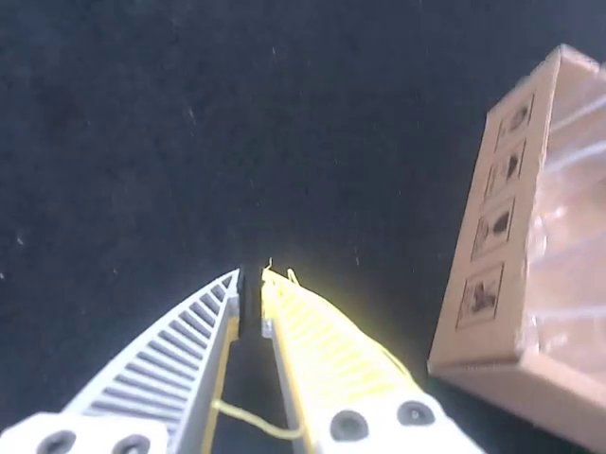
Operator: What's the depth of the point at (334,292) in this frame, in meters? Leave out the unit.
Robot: 0.175
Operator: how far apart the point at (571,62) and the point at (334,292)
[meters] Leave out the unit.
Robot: 0.148
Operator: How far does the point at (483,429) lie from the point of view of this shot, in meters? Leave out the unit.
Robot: 0.168
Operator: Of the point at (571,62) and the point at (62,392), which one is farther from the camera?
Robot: point at (571,62)
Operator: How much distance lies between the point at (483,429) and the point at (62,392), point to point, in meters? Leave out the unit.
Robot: 0.153
